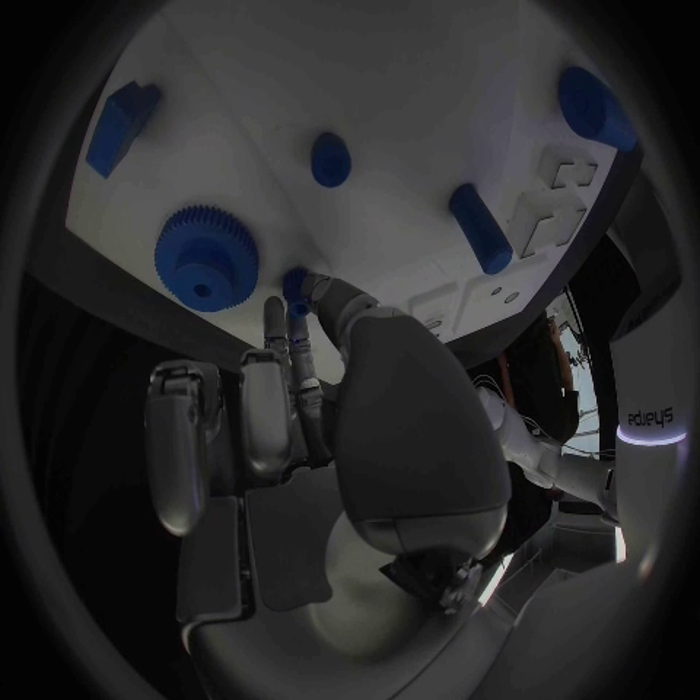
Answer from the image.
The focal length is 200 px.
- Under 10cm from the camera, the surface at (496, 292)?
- No.
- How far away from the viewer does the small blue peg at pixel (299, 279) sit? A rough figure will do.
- ~12cm.
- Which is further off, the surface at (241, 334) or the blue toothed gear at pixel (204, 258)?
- The surface at (241, 334).
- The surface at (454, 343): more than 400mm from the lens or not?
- No.
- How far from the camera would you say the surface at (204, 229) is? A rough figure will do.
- ~7cm.
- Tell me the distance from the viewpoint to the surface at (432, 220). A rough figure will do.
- ~9cm.
